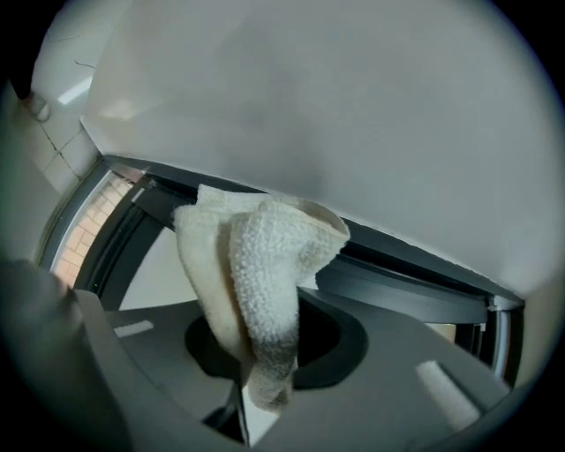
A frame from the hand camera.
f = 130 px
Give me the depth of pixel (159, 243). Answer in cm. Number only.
20.3
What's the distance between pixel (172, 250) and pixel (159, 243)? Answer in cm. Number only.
4.1
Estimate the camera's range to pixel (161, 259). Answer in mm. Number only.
192
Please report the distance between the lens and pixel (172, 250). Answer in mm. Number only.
201
